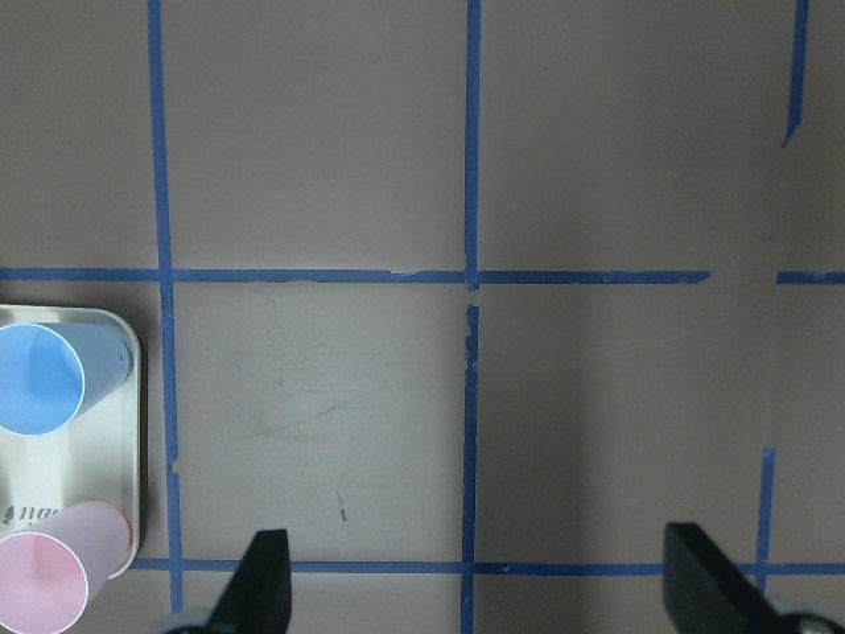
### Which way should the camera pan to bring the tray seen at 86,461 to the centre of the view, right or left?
left

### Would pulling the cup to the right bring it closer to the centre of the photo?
yes

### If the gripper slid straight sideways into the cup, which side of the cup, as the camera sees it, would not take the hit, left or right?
left

